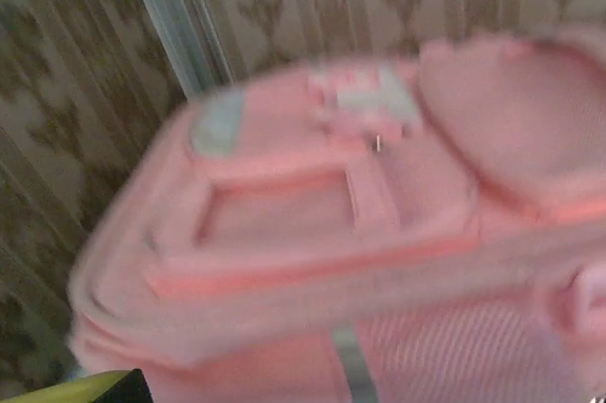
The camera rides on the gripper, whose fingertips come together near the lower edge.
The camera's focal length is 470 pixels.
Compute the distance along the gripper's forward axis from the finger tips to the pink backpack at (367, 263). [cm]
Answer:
9.7
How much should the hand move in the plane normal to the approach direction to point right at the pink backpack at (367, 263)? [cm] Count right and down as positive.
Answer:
(-0.3, 2.9)
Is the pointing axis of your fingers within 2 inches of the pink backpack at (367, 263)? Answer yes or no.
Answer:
yes
